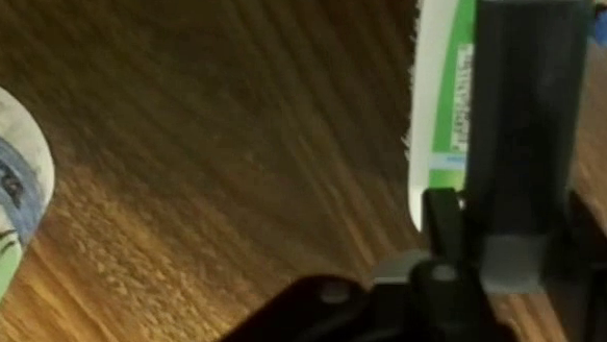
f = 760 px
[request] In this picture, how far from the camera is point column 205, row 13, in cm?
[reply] About 20.3 cm
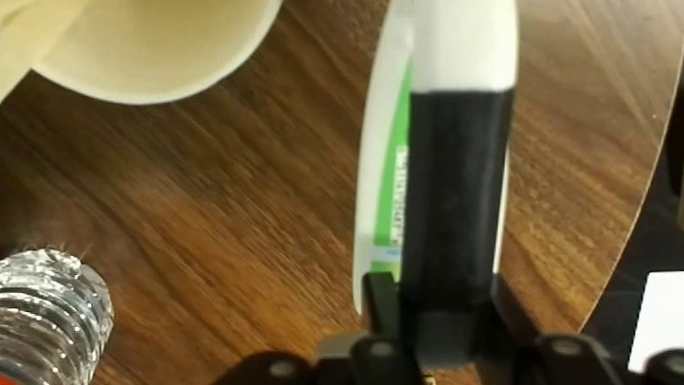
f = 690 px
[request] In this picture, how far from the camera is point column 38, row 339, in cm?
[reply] About 28.1 cm
